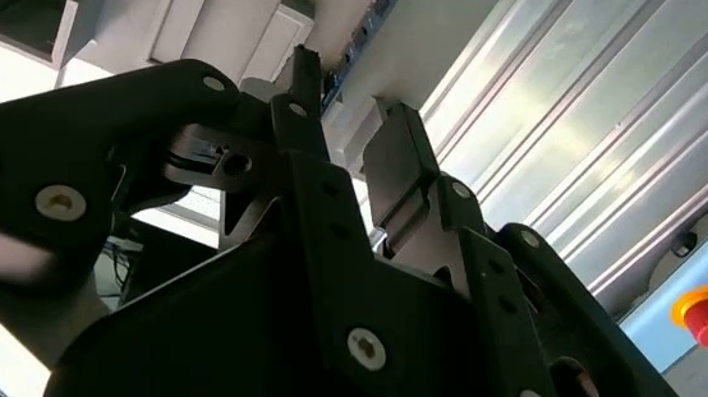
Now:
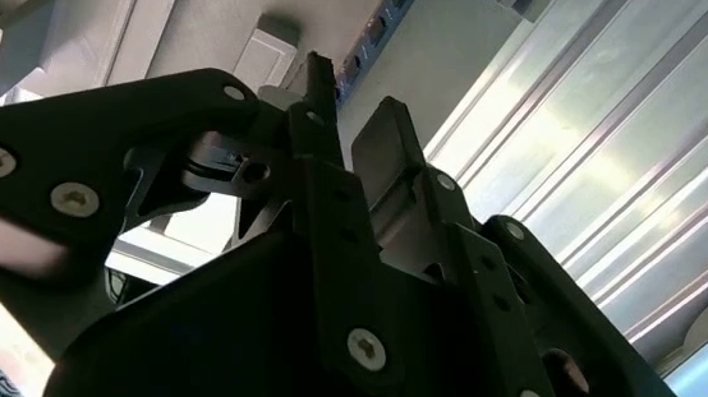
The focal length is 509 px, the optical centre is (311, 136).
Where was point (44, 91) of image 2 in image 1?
[95, 60]
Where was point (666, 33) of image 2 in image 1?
[623, 8]
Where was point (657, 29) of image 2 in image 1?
[615, 5]
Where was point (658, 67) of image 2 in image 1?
[617, 37]
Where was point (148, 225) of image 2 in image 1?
hidden
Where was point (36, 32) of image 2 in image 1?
[95, 8]
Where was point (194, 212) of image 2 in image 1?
hidden
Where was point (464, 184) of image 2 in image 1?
[455, 142]
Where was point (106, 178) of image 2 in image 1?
on the gripper
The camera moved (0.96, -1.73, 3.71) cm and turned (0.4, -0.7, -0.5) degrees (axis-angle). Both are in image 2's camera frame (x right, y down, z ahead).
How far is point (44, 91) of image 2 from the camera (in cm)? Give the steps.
Match in image 1: (95, 60)
Lens distortion: small
With the camera's turn undone = (95, 60) rotated by (-0.4, 0.7, 0.5) degrees = (103, 62)
Shift in x = 103 - 44 = 59 px
Pixels from centre = 103 - 311 = -208 px
Depth = (focal length * move right - pixels from centre * move ahead) / shift = (509 * 0.96 - (-208) * 3.71) / 59 = (488.64 - (-771.68)) / 59 = 1260.32 / 59 = 21.4 cm
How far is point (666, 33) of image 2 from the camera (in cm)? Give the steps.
Match in image 1: (623, 8)
Lens distortion: small
With the camera's turn undone = (623, 8) rotated by (-0.4, 0.7, 0.5) degrees = (632, 14)
Shift in x = 632 - 666 = -34 px
Pixels from centre = 632 - 311 = 321 px
Depth = (focal length * move right - pixels from centre * move ahead) / shift = (509 * 0.96 - 321 * 3.71) / (-34) = (488.64 - 1190.91) / (-34) = -702.27 / (-34) = 20.7 cm
